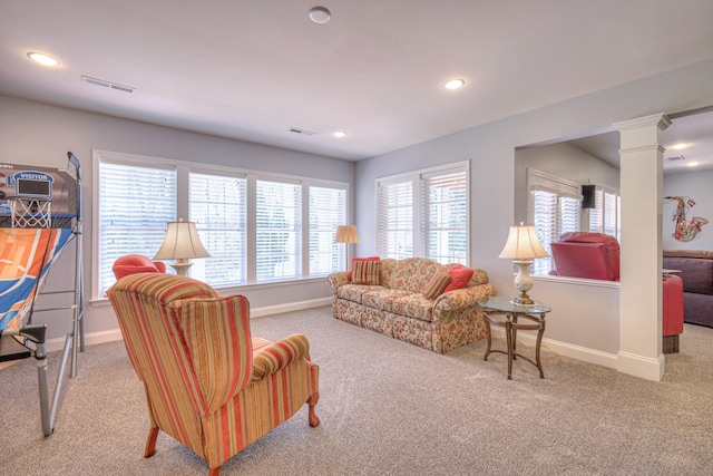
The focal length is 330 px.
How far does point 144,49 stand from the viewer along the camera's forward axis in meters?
2.47

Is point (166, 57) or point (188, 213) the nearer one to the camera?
point (166, 57)

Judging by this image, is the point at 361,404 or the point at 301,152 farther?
the point at 301,152

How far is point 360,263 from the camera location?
501cm

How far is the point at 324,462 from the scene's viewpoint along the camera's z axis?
1.80 m

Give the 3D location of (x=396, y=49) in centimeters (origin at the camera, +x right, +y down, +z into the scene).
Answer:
(30, -143, 248)

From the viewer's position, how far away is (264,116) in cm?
389

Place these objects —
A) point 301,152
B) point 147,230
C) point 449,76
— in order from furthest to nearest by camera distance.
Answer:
point 301,152 → point 147,230 → point 449,76

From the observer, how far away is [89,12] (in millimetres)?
2062

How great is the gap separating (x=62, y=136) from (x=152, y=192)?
1.00 meters

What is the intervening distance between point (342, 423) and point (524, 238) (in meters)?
2.26

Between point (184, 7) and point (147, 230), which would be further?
point (147, 230)

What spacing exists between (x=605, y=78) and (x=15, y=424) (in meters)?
5.28

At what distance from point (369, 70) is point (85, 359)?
155 inches

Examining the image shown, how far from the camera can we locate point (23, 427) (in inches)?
84.0

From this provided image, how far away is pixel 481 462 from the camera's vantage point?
5.90 ft

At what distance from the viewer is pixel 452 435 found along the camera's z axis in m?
2.04

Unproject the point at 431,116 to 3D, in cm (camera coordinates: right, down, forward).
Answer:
(90, -145, 389)

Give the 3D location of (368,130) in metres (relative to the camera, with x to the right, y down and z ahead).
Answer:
(0.16, -1.45, 4.43)

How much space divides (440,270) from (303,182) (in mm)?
2753

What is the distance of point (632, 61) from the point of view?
8.69 ft

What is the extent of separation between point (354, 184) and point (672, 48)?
4.51 m

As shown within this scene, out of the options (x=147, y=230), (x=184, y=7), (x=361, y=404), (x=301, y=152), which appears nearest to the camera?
(x=184, y=7)
